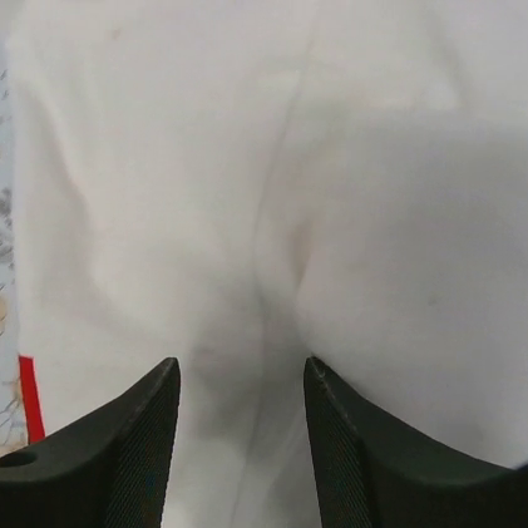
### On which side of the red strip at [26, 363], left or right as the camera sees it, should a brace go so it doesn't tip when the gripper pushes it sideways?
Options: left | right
left

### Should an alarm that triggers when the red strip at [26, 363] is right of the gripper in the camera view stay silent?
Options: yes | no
yes

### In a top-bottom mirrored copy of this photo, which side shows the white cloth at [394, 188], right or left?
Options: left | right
right

